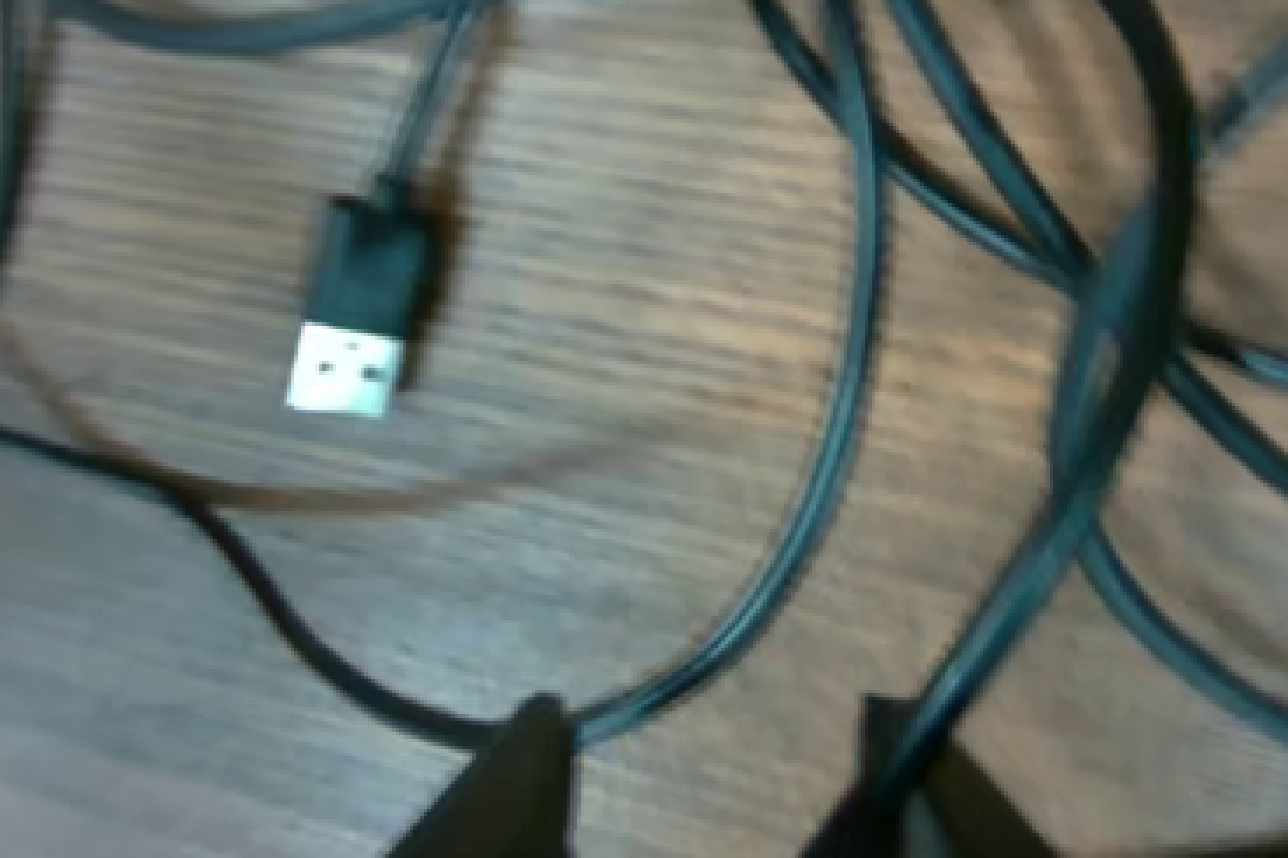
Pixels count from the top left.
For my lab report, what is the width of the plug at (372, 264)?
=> ~1.4 centimetres.
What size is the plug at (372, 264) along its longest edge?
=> ~3.1 centimetres.
